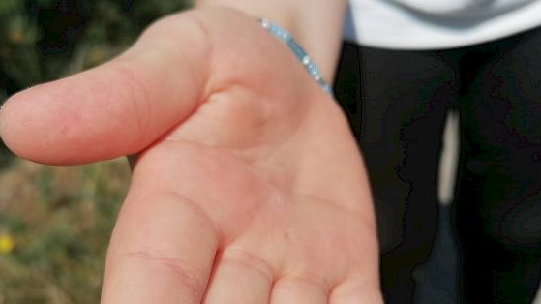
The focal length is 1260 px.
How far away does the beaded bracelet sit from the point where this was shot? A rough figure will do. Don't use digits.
Forty-five centimetres.
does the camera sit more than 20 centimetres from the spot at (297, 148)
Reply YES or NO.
YES.
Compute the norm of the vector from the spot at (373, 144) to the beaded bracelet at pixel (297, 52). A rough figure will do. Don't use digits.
Thirteen centimetres.
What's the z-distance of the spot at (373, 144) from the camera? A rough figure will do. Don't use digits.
Fifty-seven centimetres.
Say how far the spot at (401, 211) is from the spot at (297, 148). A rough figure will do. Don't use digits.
Eighteen centimetres.
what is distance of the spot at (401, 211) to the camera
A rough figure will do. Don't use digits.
Sixty centimetres.
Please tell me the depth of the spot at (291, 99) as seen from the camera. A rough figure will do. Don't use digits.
Forty-three centimetres.
